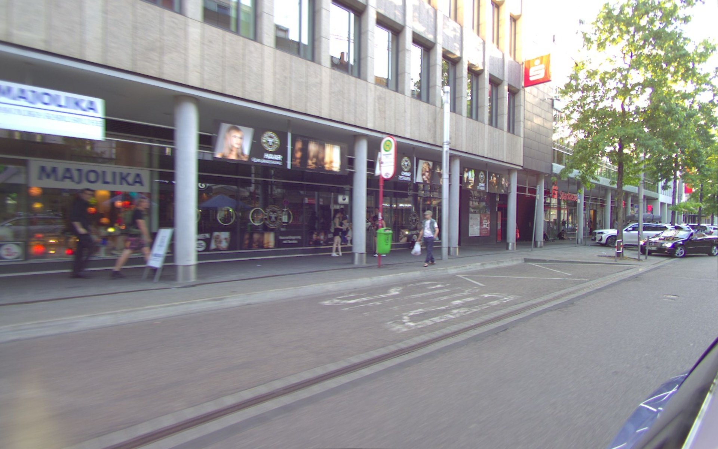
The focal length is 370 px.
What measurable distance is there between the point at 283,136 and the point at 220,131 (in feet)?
5.71

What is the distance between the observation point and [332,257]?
41.8 feet

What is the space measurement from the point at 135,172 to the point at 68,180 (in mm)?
1464

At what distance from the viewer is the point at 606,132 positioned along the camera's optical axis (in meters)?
15.6

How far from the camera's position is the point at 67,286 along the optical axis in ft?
23.5

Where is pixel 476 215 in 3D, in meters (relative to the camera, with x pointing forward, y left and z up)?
(21.28, -7.03, 0.25)

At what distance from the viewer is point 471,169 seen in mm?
15546

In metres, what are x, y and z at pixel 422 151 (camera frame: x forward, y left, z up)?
(14.42, -2.67, 2.56)

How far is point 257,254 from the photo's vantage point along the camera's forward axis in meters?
12.5

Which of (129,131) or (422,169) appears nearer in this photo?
(129,131)

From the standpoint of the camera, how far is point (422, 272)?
9713mm

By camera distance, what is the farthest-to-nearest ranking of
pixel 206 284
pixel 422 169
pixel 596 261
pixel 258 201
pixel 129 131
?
pixel 258 201 → pixel 596 261 → pixel 422 169 → pixel 129 131 → pixel 206 284

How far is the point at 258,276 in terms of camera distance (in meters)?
8.55

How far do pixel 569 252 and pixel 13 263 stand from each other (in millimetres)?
19796

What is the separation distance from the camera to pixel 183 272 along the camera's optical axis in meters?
7.84

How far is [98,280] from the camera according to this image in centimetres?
795

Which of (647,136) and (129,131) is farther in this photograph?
(647,136)

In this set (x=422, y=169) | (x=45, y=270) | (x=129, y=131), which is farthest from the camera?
(x=422, y=169)

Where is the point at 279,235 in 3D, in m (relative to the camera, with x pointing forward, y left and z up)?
(13.06, 2.62, -0.52)

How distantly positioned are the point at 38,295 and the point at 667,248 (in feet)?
77.8

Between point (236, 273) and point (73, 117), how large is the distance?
4.34m

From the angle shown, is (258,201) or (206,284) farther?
(258,201)

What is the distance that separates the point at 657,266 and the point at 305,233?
1260 cm
